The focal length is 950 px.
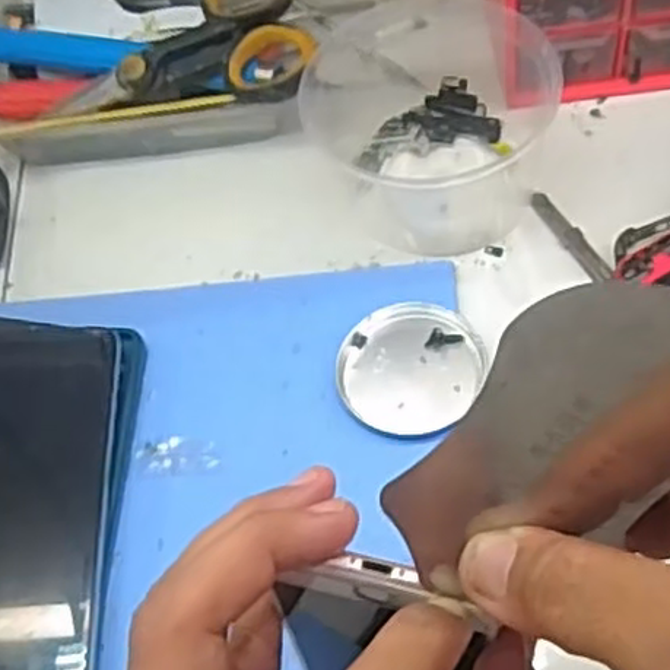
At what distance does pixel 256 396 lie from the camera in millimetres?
431

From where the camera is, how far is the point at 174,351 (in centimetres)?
44.8

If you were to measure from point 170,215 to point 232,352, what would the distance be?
91 mm

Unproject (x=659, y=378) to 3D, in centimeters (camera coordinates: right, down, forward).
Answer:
(6.3, 0.8, 17.9)

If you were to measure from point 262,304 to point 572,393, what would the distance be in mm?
282

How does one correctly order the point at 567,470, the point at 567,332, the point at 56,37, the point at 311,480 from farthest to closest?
the point at 56,37 → the point at 311,480 → the point at 567,470 → the point at 567,332

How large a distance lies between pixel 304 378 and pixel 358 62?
20.3 centimetres

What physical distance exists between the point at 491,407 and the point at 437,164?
0.32 m

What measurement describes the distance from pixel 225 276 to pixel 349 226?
66 mm

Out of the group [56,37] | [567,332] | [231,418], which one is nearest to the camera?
[567,332]

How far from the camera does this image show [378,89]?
20.74 inches

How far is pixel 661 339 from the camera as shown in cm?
17.4

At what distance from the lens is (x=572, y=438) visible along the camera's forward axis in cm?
19.4

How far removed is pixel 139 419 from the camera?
43.2cm

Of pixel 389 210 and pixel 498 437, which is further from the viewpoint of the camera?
pixel 389 210

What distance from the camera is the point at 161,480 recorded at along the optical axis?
410 mm

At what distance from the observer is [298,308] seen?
0.45 meters

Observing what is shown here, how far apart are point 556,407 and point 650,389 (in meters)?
0.02

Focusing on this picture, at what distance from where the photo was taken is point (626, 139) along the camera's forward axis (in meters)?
0.48

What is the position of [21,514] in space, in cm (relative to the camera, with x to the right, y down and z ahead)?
(-12.2, 7.1, 39.4)

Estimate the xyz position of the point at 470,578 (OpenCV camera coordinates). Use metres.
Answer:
(0.031, 0.056, 0.214)

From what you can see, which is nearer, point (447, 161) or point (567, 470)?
point (567, 470)
